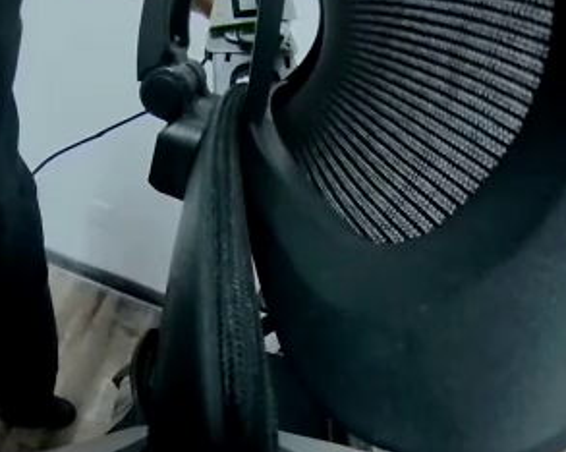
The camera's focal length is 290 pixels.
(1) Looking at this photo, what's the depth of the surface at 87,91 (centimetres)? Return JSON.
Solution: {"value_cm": 72.2}
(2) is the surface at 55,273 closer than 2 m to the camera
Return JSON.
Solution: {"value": true}
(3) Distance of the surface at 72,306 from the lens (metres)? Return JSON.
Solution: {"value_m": 0.941}
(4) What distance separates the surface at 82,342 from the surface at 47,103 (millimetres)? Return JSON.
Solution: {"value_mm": 857}
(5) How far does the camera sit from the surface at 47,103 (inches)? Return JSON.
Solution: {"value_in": 28.1}
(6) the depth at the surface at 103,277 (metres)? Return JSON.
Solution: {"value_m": 1.075}
